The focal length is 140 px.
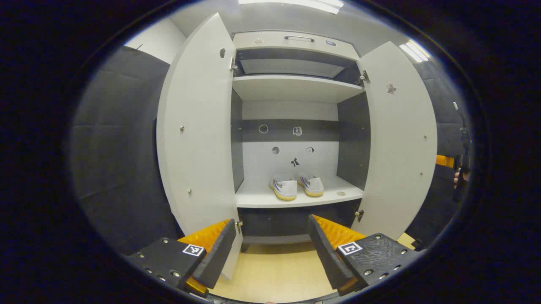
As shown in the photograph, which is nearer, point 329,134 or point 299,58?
point 299,58

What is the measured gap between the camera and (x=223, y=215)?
33.7 centimetres

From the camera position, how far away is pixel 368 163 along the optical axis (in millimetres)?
437

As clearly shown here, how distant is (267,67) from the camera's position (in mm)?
575

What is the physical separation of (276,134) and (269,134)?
4.3 centimetres

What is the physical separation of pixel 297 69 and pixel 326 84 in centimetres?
25.8

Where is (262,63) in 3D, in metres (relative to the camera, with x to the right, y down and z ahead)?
(-0.040, -0.511, 0.525)

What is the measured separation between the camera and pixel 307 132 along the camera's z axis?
2.467 ft

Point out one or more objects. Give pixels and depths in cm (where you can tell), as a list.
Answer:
- shoe cabinet [296, 88]: 51.7 cm
- wooden floor [274, 270]
- handle [299, 38]

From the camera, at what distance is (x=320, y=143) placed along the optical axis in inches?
29.80

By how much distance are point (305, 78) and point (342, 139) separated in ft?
1.442

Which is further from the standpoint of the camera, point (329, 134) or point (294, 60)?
point (329, 134)

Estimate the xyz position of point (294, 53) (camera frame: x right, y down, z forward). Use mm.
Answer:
(105, -501, 426)

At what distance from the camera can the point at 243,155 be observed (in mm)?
775

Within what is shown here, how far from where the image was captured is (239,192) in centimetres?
57.3

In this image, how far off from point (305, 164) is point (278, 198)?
346mm

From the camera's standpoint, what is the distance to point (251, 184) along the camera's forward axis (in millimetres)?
683
